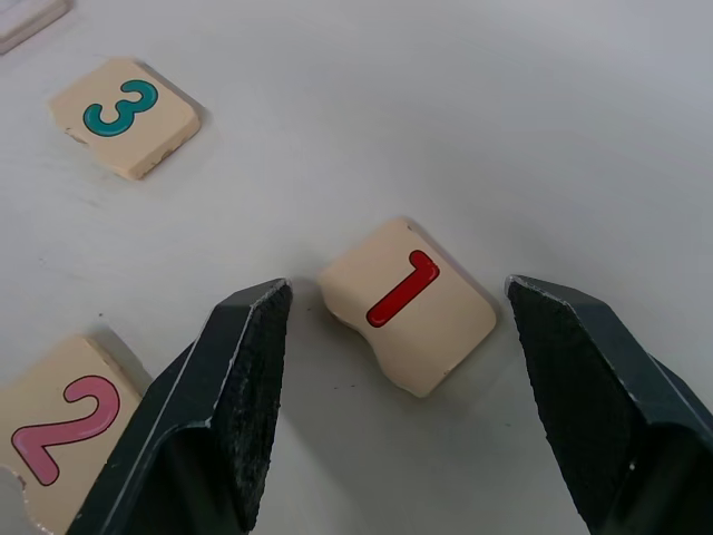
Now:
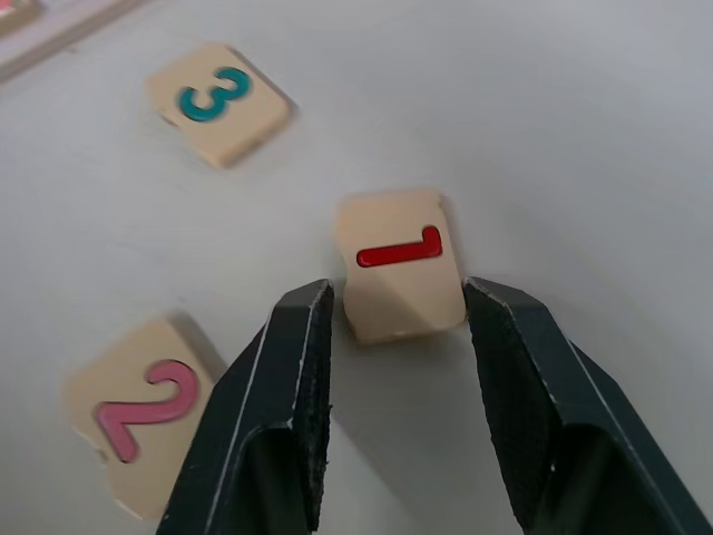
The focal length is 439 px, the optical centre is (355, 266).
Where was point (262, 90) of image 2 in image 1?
[169, 99]
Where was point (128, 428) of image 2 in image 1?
[48, 450]
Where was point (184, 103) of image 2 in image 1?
[90, 119]
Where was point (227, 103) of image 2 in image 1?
[136, 115]
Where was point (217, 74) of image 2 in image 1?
[123, 87]
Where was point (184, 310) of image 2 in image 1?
[104, 324]
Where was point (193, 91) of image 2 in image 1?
[98, 107]
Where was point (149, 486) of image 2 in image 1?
[74, 506]
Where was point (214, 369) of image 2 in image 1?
[141, 385]
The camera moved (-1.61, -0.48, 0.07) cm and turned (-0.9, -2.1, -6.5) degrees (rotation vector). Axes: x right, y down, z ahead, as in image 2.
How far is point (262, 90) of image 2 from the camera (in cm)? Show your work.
Match in image 1: (169, 99)
Lens distortion: small
Without the rotation = (169, 99) rotated by (0.9, 2.1, 6.5) degrees = (207, 74)
Parallax in x = 207 - 262 = -55 px
Pixels from centre = 207 - 355 = -148 px
Depth = (focal length * move right - pixels from centre * move ahead) / parallax = (439 * (-1.61) - (-148) * 0.07) / (-55) = (-706.79 - (-10.36)) / (-55) = -696.43 / (-55) = 12.7 cm
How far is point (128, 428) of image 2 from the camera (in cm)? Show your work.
Match in image 1: (48, 450)
Lens distortion: small
Without the rotation = (48, 450) rotated by (0.9, 2.1, 6.5) degrees = (55, 404)
Parallax in x = 55 - 128 = -73 px
Pixels from centre = 55 - 355 = -300 px
Depth = (focal length * move right - pixels from centre * move ahead) / parallax = (439 * (-1.61) - (-300) * 0.07) / (-73) = (-706.79 - (-21)) / (-73) = -685.79 / (-73) = 9.4 cm
